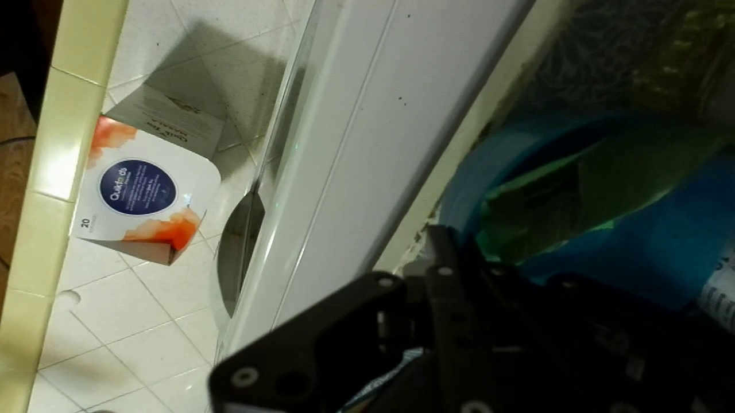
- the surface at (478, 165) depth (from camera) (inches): 6.4
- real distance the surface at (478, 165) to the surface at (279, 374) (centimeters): 10.9
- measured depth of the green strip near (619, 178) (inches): 5.7
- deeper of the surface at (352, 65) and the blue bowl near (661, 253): surface at (352, 65)
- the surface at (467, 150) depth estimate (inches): 7.3
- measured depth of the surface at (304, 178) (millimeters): 279
